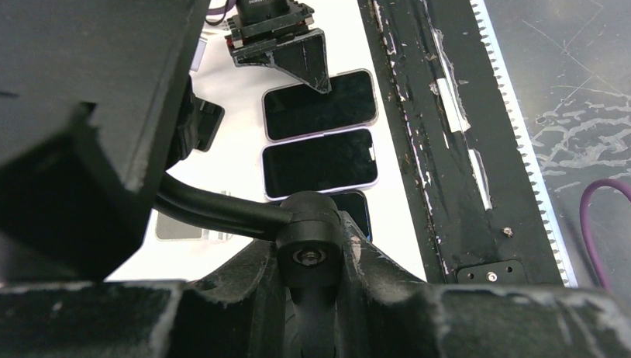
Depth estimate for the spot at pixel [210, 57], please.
The camera is 0.498m from the spot at pixel [210, 57].

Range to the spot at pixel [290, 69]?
Roughly 0.375m.

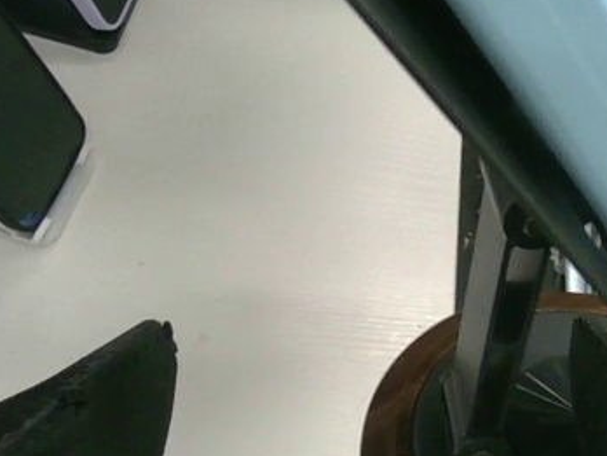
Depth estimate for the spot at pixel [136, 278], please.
The camera is 0.438m from the spot at pixel [136, 278].

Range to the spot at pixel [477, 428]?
Roughly 0.138m.

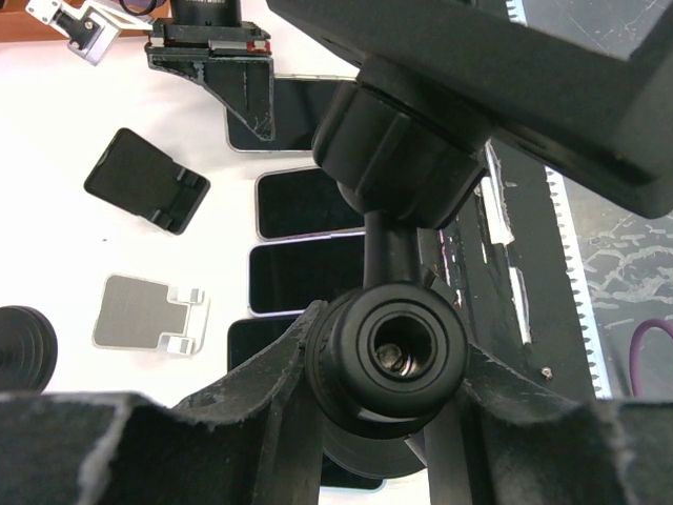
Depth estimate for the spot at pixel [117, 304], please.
The camera is 0.406m from the spot at pixel [117, 304].

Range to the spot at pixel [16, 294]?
Roughly 0.537m.

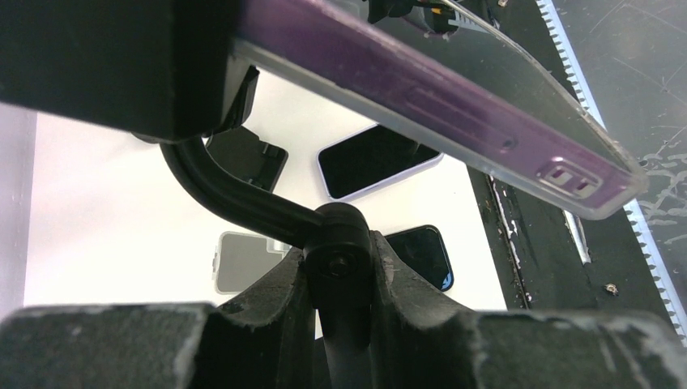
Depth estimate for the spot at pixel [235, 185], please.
The camera is 0.102m from the spot at pixel [235, 185].

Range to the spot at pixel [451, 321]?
Roughly 0.040m.

